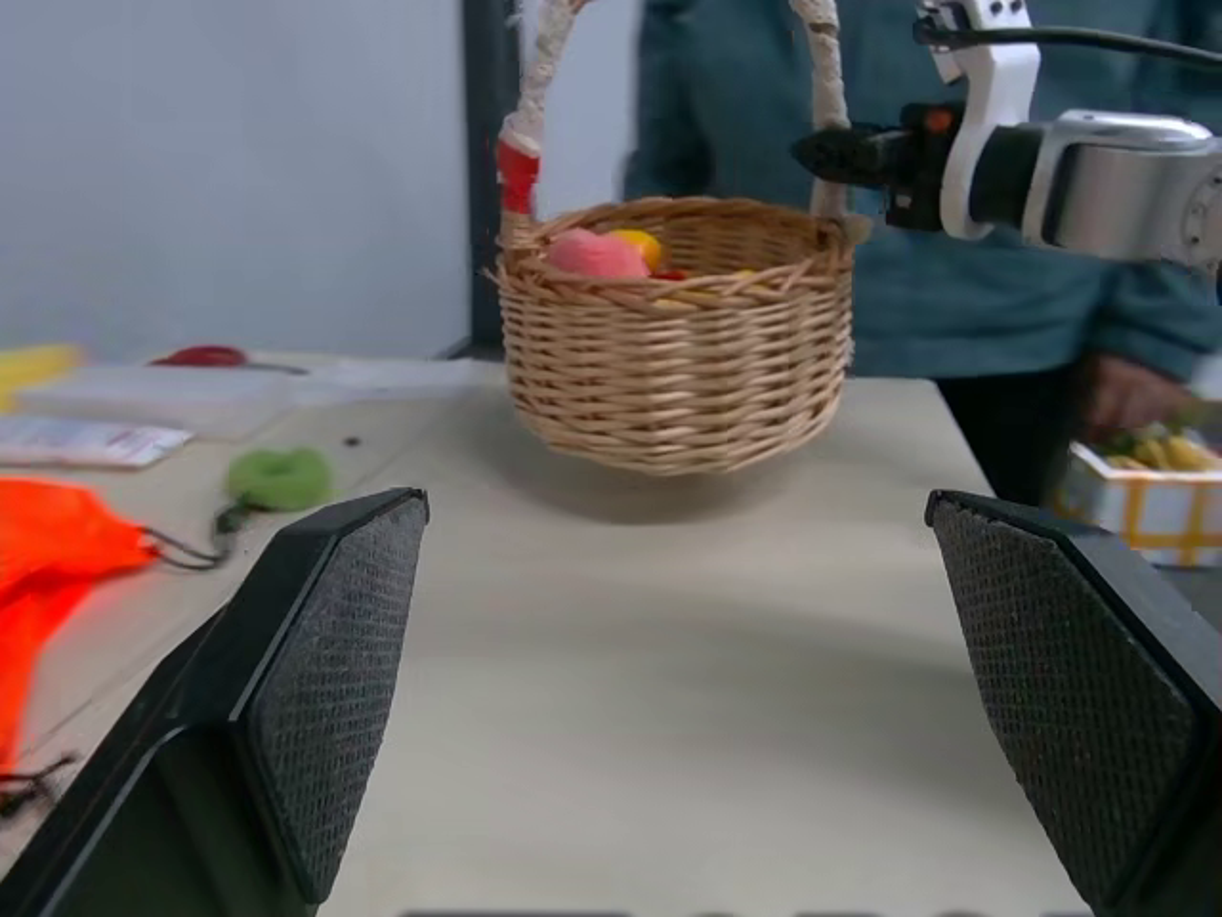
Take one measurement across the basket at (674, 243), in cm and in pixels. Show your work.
Actual size ≈ 18.8 cm
Edge pixels: (503, 224), (852, 263)
Apparent size = √((852 - 503)² + (263 - 224)²) = 351 px
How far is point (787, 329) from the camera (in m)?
0.370
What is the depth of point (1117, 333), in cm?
69.2
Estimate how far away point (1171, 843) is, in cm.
6.1
